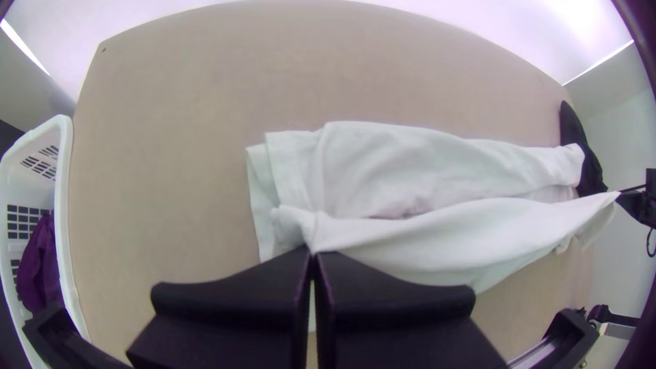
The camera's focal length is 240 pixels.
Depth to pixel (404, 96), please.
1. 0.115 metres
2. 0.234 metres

2

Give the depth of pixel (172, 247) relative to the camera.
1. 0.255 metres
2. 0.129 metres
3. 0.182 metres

3

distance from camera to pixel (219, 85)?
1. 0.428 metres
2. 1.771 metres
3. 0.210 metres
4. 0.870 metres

3

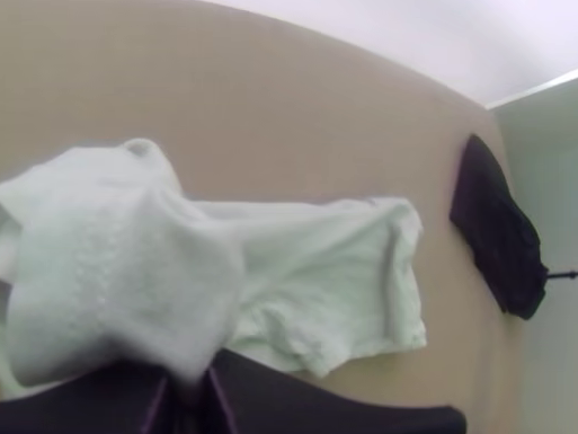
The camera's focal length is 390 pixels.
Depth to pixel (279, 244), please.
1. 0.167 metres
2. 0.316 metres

2

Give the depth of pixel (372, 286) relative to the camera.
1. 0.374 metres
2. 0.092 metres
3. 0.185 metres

1

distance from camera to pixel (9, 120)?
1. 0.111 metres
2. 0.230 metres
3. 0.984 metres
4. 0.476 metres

2

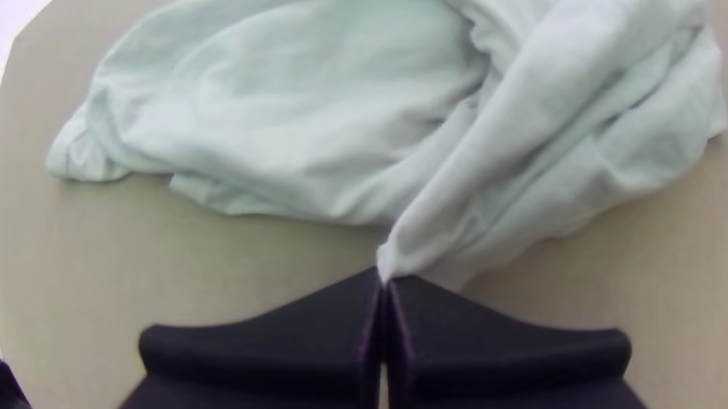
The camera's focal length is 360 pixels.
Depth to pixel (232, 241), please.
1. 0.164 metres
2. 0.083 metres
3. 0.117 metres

1

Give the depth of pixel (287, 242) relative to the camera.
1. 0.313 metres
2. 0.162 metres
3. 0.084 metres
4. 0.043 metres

2

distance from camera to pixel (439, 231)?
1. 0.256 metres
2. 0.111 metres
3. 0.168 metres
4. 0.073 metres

2

